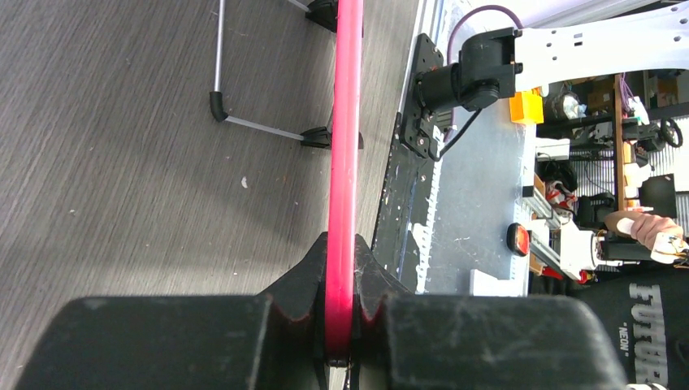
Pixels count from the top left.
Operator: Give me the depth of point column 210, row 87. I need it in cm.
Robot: 30.5 cm, roughly.
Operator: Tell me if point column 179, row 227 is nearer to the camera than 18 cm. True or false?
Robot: false
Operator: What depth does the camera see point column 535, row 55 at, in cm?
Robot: The depth is 41.5 cm.
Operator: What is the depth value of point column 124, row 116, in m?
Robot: Roughly 0.256 m.
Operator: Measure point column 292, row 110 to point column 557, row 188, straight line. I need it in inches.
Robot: About 162.1 in.
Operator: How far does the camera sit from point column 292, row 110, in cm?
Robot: 37.0 cm, roughly.
